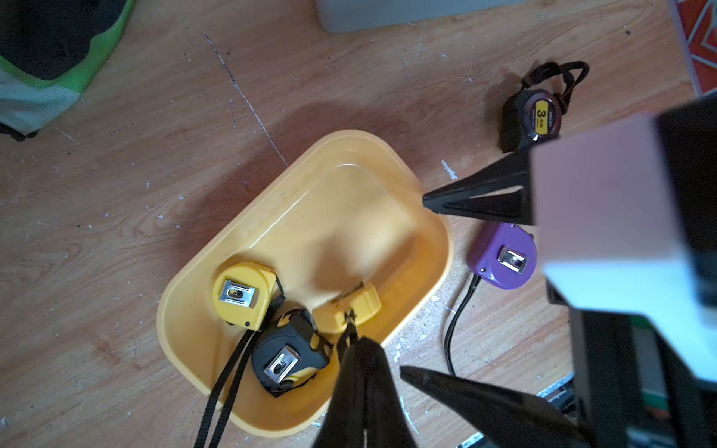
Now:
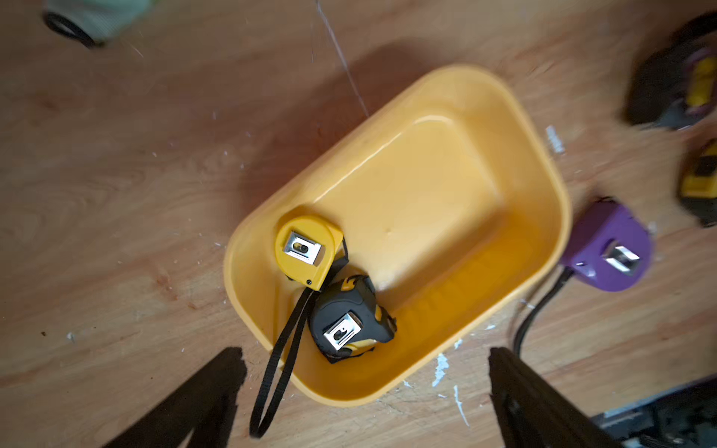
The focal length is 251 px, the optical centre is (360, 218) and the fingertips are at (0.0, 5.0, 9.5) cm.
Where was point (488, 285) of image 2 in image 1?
[404, 301]
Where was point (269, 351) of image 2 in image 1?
[206, 395]
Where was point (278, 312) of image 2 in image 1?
[219, 358]
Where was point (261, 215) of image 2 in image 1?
[192, 270]
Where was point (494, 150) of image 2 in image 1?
[396, 186]
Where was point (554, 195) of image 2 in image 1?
[439, 219]
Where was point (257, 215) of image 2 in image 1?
[187, 270]
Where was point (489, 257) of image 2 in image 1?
[406, 275]
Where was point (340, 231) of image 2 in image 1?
[274, 272]
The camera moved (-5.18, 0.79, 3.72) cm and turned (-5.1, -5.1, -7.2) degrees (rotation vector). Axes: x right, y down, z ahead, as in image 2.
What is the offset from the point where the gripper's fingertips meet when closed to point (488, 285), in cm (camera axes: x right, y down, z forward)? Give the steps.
Same point in image 1: (404, 301)
Lens distortion: small
With the camera's turn undone = (404, 301) rotated by (5.1, 5.1, 7.2) degrees = (417, 284)
Shift in x = 417 - 488 = -71 px
Pixels from centre = 417 - 360 = 57 px
Depth = (focal length × move right - pixels from centre × move ahead) / shift = (251 × (-5.18) - 57 × 3.72) / (-71) = (-1300.18 - 212.04) / (-71) = -1512.22 / (-71) = 21.3 cm
Right of the camera ≈ 10.9 cm
Down from the camera ≈ 5.3 cm
From the fingertips = (right, down, depth) - fingertips = (10.9, 5.3, 21.3) - (0.0, 5.0, 9.5) = (10.9, 0.3, 11.8) cm
Between the fingers? no
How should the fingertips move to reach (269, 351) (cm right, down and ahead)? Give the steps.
Same point in image 1: (206, 395)
Lens distortion: small
With the camera's turn undone = (206, 395) rotated by (5.1, 5.1, 7.2) degrees = (225, 339)
Shift in x = 225 - 269 = -44 px
Pixels from centre = 225 - 360 = -135 px
Depth = (focal length × move right - pixels from centre × move ahead) / shift = (251 × (-5.18) - (-135) × 3.72) / (-44) = (-1300.18 - (-502.2)) / (-44) = -797.98 / (-44) = 18.1 cm
Right of the camera ≈ -6.6 cm
Down from the camera ≈ 9.0 cm
From the fingertips = (right, down, depth) - fingertips = (-6.6, 9.0, 18.1) - (0.0, 5.0, 9.5) = (-6.6, 4.0, 8.6) cm
Between the fingers? no
